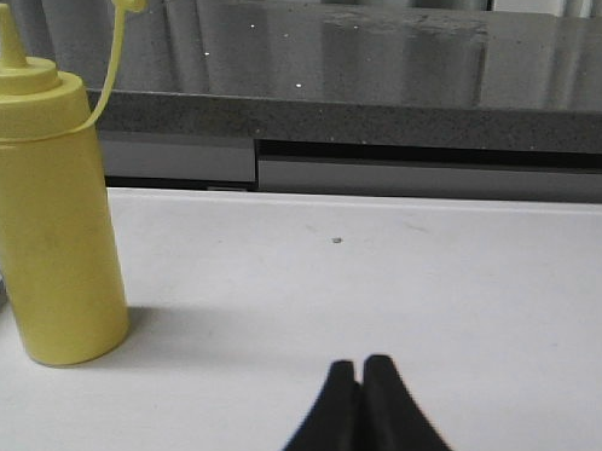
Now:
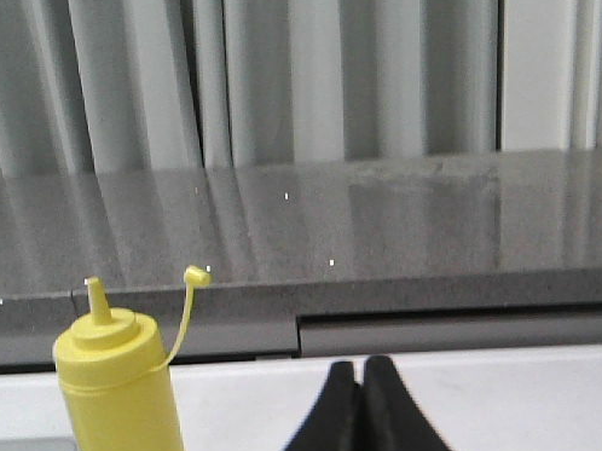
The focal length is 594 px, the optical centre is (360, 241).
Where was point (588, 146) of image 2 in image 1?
[583, 16]
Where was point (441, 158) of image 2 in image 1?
[427, 11]
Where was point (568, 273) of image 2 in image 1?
[556, 117]
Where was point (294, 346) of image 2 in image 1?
[251, 178]
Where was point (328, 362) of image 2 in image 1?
[286, 194]
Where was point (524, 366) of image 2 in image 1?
[494, 213]
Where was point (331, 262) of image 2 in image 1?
[298, 85]
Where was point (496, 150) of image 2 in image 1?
[486, 10]
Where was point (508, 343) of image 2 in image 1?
[479, 192]
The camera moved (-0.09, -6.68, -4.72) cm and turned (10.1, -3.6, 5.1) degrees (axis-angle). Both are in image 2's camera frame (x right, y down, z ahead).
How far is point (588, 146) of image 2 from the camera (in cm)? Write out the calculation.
Same point in image 1: (583, 16)
Lens distortion: small
Corrected for the turn = (583, 16) rotated by (-10.1, 3.6, -5.1) degrees = (598, 106)
Parallax in y = 106 - 146 = -40 px
Pixels from centre = 106 - 241 = -135 px
Depth = (focal length * move down - pixels from centre * move ahead) / parallax = (594 * (-6.68) - (-135) * (-4.72)) / (-40) = (-3967.92 - 637.2) / (-40) = -4605.12 / (-40) = 115.1 cm
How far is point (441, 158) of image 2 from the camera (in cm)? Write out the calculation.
Same point in image 1: (427, 11)
Lens distortion: small
Corrected for the turn = (427, 11) rotated by (-10.1, 3.6, -5.1) degrees = (445, 117)
Parallax in y = 117 - 158 = -41 px
Pixels from centre = 117 - 241 = -124 px
Depth = (focal length * move down - pixels from centre * move ahead) / parallax = (594 * (-6.68) - (-124) * (-4.72)) / (-41) = (-3967.92 - 585.28) / (-41) = -4553.2 / (-41) = 111.1 cm
